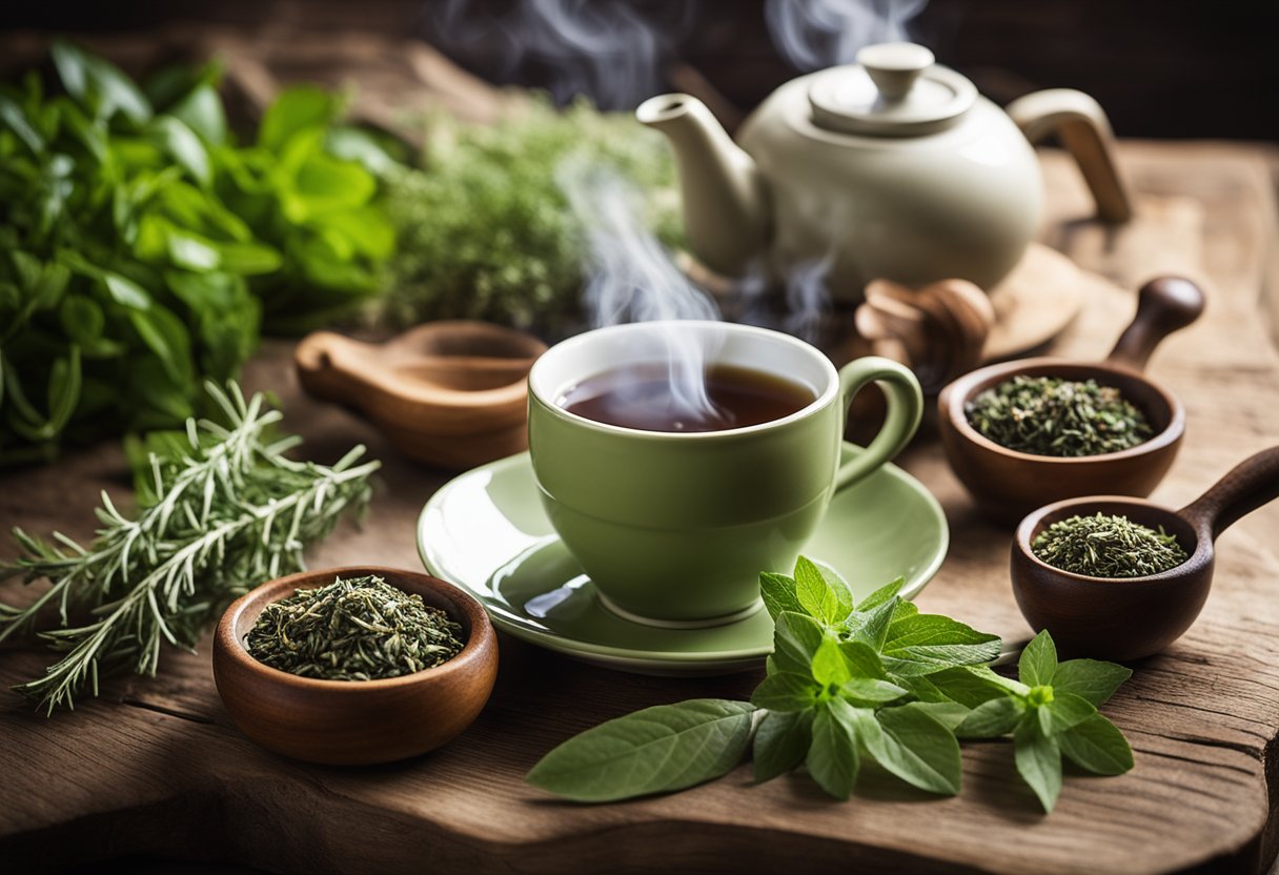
Whats the length of the bundle of fresh herb at pixel <859, 707>
A. 7.6cm
B. 32.4cm
C. 15.7cm
D. 66.9cm
=> C.
Which is bigger, really: the green saucer at pixel <570, 609> or the wooden bowl at pixel <354, 701>?
A. the wooden bowl
B. the green saucer
=> B.
How wide does the green ceramic teacup at pixel <701, 483> measure?
A. 2.9cm
B. 10.9cm
C. 21.2cm
D. 5.6cm
=> B.
For the log: distance between the bundle of fresh herb at pixel <859, 707> and the green saucer at pixel <570, 609>?
A. 10.2cm
B. 19.2cm
=> A.
Need depth of the white ceramic teapot at pixel <877, 173> from the camera.
A. 75.6cm
B. 122.7cm
C. 199.4cm
=> A.
